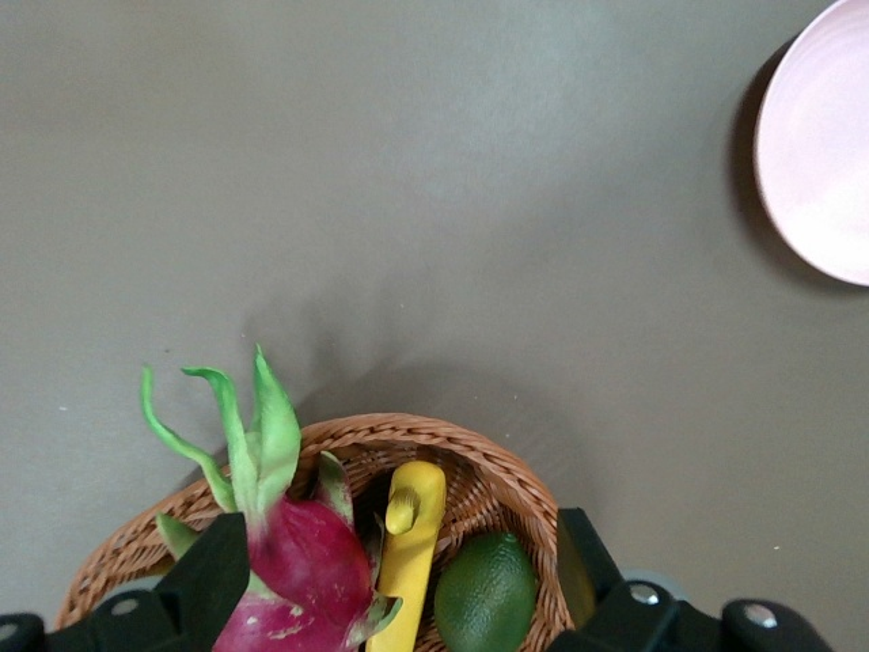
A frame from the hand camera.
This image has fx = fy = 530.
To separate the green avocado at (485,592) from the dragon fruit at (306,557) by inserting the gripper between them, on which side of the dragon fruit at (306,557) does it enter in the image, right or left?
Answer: right
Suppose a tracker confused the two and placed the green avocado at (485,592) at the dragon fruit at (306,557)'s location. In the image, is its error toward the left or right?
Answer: left
